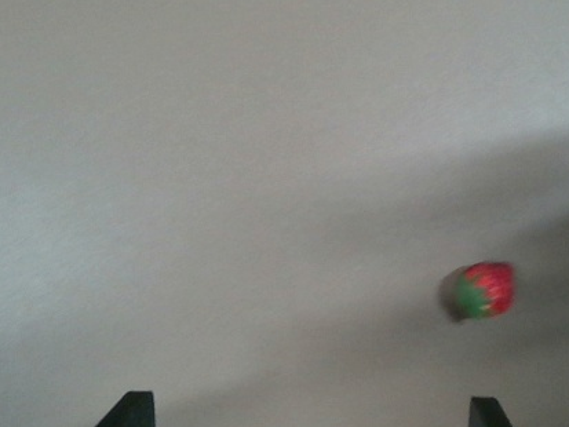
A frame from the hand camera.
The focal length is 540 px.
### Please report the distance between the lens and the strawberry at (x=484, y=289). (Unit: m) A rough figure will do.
0.29 meters

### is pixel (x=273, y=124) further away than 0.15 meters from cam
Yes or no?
Yes

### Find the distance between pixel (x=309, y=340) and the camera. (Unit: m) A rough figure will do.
0.30 meters

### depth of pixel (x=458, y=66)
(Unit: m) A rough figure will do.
0.30 meters

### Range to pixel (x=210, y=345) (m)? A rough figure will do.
0.30 meters

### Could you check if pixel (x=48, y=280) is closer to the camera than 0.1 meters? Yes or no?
No

